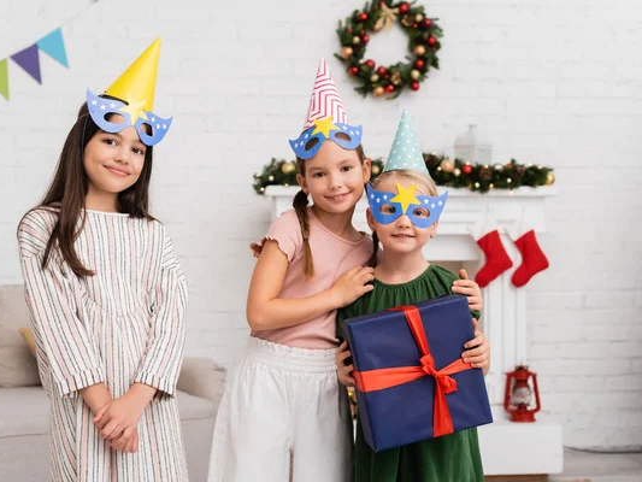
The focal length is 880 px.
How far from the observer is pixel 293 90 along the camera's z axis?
413 centimetres

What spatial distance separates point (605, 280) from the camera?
4.35 metres

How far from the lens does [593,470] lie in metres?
3.95

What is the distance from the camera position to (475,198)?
3799 mm

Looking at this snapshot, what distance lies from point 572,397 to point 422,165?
9.23 feet

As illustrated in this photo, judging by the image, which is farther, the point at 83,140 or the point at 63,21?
the point at 63,21

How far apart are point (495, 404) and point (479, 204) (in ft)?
2.87

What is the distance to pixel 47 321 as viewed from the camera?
1728 mm

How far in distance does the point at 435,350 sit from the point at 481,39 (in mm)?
2885

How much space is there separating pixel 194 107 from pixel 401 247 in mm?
2496

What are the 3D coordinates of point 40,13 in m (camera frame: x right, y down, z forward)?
(-1.26, -1.02, 3.95)

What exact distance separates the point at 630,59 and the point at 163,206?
2398 millimetres

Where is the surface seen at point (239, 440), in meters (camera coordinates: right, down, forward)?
(-0.17, 0.41, 1.81)

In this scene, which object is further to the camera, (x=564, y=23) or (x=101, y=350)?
(x=564, y=23)

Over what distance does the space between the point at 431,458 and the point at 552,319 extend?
9.03ft

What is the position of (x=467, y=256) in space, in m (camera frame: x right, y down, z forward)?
(0.65, 0.07, 3.86)

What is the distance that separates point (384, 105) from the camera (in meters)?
4.20

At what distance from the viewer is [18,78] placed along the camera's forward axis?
3940 mm

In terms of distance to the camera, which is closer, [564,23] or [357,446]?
[357,446]

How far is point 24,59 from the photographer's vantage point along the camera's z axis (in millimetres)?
3926

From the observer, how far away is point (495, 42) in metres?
4.24
